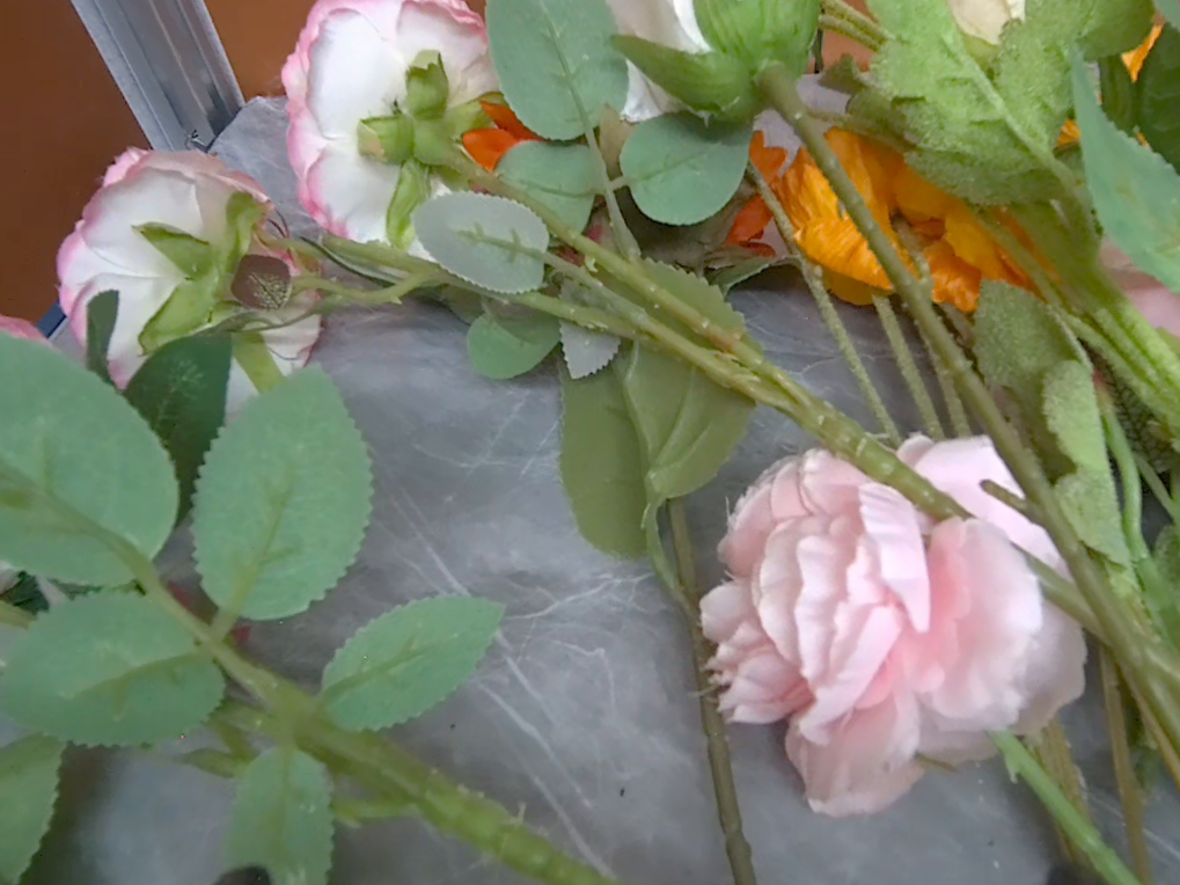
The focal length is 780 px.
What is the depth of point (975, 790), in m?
0.161
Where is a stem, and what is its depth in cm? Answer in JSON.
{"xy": [683, 539], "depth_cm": 19.8}
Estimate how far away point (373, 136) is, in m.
0.218
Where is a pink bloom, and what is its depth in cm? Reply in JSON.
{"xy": [885, 630], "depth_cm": 13.2}
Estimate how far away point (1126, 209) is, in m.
0.154
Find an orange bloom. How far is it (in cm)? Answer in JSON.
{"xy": [491, 143], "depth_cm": 23.2}
